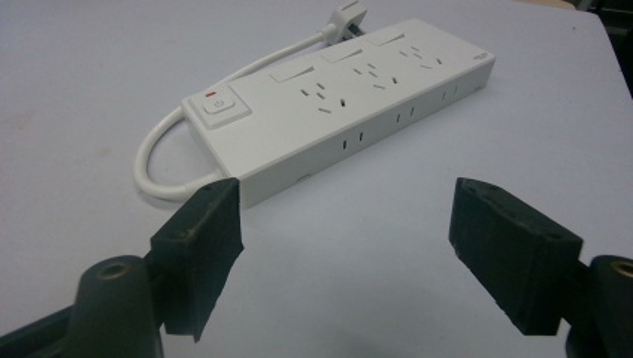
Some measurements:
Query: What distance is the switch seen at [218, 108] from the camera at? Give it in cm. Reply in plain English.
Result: Around 19.6 centimeters.
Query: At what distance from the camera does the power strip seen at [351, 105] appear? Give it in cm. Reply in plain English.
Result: I'd say 20.0 centimeters.
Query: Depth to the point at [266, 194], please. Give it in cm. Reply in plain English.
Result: It's roughly 18.1 centimeters from the lens.
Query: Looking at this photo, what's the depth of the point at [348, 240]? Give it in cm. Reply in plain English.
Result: The camera is 16.4 centimeters from the point at [348, 240].
